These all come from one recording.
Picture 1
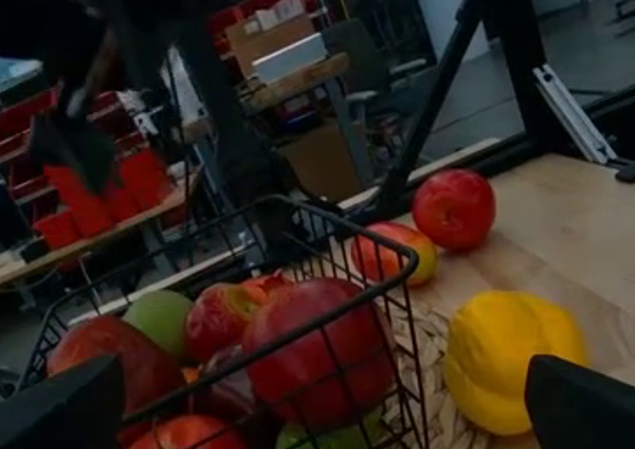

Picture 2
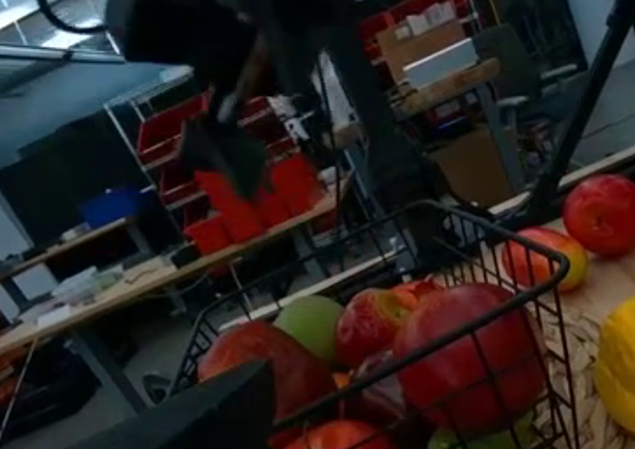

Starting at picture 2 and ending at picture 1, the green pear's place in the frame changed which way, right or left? left
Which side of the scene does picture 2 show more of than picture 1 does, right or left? left
